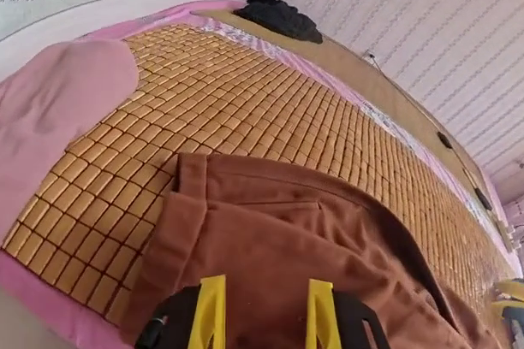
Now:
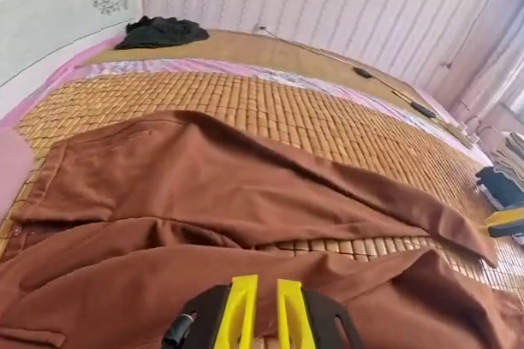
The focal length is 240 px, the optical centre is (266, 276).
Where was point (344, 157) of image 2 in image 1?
[412, 225]
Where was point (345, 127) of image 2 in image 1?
[420, 193]
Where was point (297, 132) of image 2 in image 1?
[381, 182]
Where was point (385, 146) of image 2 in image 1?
[445, 226]
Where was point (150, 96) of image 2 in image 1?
[261, 80]
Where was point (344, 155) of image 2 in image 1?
[412, 222]
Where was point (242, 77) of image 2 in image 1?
[346, 102]
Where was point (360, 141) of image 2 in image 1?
[427, 213]
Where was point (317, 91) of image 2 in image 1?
[404, 145]
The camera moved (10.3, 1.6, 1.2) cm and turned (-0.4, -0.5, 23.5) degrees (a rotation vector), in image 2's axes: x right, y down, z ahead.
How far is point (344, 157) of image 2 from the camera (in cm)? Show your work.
In image 1: (412, 225)
Lens distortion: too large to triangulate
Depth by eye ≈ 52.4 cm
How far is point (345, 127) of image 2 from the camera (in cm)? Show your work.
In image 1: (420, 193)
Lens distortion: too large to triangulate
Depth by eye ≈ 61.4 cm
